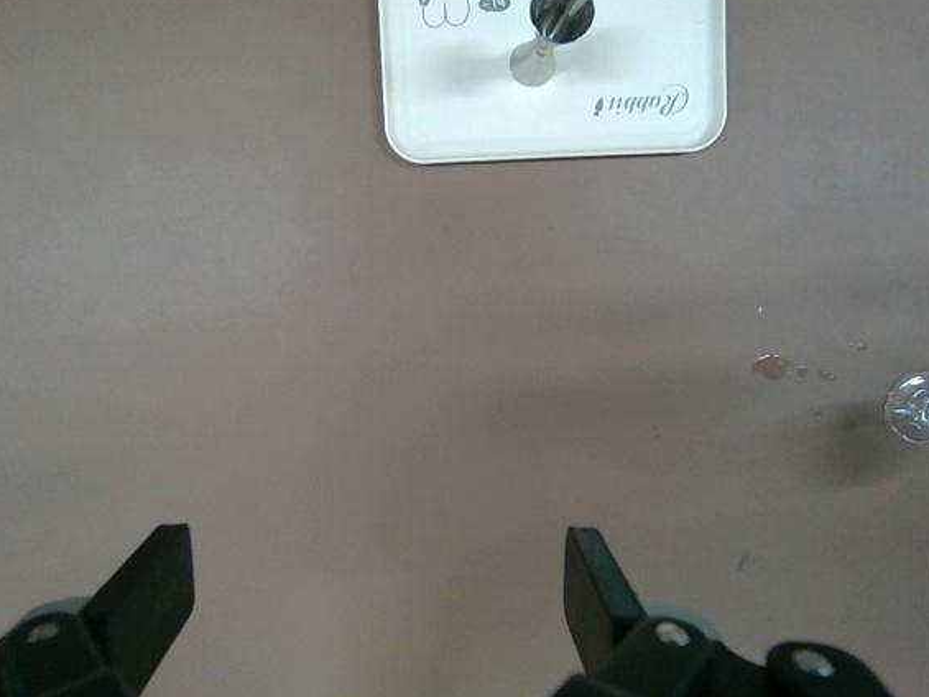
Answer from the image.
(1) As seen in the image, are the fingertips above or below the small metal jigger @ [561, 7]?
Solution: below
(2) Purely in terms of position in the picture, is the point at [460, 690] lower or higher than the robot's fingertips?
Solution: lower
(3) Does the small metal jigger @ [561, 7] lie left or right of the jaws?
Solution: right
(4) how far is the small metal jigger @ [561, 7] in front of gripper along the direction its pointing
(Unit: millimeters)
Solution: 317
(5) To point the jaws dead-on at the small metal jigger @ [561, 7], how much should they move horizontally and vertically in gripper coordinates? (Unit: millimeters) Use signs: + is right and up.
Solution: (113, 265)
